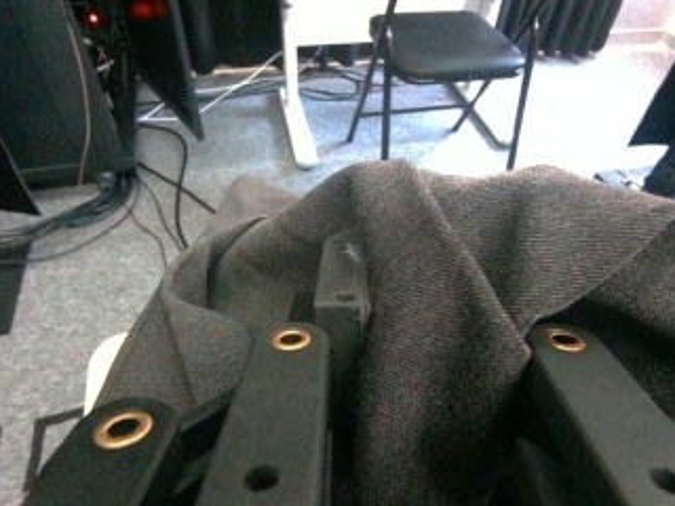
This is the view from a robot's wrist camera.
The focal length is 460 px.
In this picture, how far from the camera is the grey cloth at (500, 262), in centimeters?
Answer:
Roughly 8.3 cm from the viewpoint.
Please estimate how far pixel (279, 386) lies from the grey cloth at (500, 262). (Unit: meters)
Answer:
Around 0.046 m.
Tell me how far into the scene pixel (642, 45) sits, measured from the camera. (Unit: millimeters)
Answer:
Maybe 2307 mm.
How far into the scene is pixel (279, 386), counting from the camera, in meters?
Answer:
Somewhere near 0.064 m.
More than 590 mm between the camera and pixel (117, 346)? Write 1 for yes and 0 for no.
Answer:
0
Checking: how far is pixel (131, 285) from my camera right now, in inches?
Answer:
Somewhere near 46.6 in.
